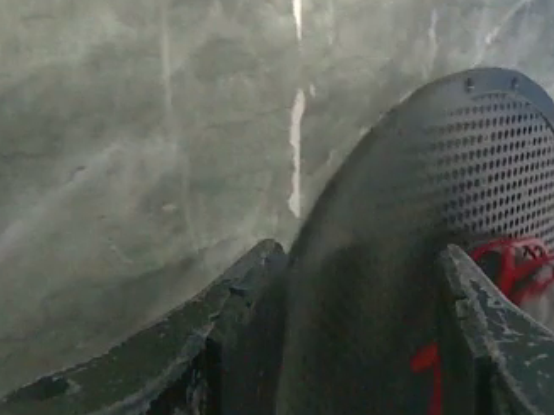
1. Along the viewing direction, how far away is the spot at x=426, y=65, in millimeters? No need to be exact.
205
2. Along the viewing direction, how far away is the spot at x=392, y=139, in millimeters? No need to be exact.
192
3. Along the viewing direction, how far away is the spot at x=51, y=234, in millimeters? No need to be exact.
139
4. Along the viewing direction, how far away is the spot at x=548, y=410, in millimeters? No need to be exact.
66
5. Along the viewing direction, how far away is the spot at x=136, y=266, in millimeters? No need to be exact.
153
